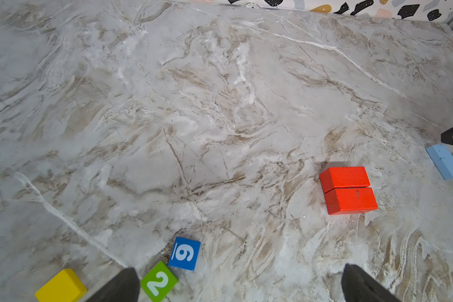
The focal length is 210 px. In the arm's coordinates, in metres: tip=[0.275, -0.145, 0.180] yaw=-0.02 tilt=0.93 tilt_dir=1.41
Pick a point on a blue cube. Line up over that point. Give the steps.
Blue cube: pixel (185, 253)
Going straight down, the gripper lands at: (214, 275)
Offset right in the image ≈ -0.035 m
Offset up in the image ≈ 0.022 m
Image right, in the arm's axes = (cos(yaw), sin(yaw)) = (cos(-0.02), sin(-0.02)) = (1.000, -0.020)
Image up, in the arm's axes = (-sin(yaw), cos(yaw)) = (0.020, 1.000)
Move = offset right × image right + offset up × image up = -0.035 × (1.000, -0.020) + 0.022 × (0.020, 1.000) = (-0.035, 0.023) m
New position = tip + move = (0.275, -0.145) + (-0.035, 0.023) = (0.240, -0.122) m
Length of the move = √((-0.035)² + 0.023²) = 0.042 m
Lined up before moving (within 0.02 m)? 0.042 ≥ 0.02, so no
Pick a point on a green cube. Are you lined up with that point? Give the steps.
Green cube: pixel (158, 282)
Going straight down, the gripper lands at: (214, 275)
Offset right in the image ≈ -0.061 m
Offset up in the image ≈ -0.005 m
Image right, in the arm's axes = (cos(yaw), sin(yaw)) = (cos(-0.02), sin(-0.02)) = (1.000, -0.020)
Image up, in the arm's axes = (-sin(yaw), cos(yaw)) = (0.020, 1.000)
Move = offset right × image right + offset up × image up = -0.061 × (1.000, -0.020) + (-0.005) × (0.020, 1.000) = (-0.061, -0.004) m
New position = tip + move = (0.275, -0.145) + (-0.061, -0.004) = (0.214, -0.149) m
Length of the move = √((-0.061)² + (-0.004)²) = 0.061 m
Lined up (within 0.02 m)? 0.061 ≥ 0.02, so no
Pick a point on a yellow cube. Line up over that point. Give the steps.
Yellow cube: pixel (62, 291)
Going straight down, the gripper lands at: (214, 275)
Offset right in the image ≈ -0.152 m
Offset up in the image ≈ -0.011 m
Image right, in the arm's axes = (cos(yaw), sin(yaw)) = (cos(-0.02), sin(-0.02)) = (1.000, -0.020)
Image up, in the arm's axes = (-sin(yaw), cos(yaw)) = (0.020, 1.000)
Move = offset right × image right + offset up × image up = -0.152 × (1.000, -0.020) + (-0.011) × (0.020, 1.000) = (-0.152, -0.008) m
New position = tip + move = (0.275, -0.145) + (-0.152, -0.008) = (0.123, -0.153) m
Length of the move = √((-0.152)² + (-0.008)²) = 0.152 m
Lined up before moving (within 0.02 m)? 0.152 ≥ 0.02, so no
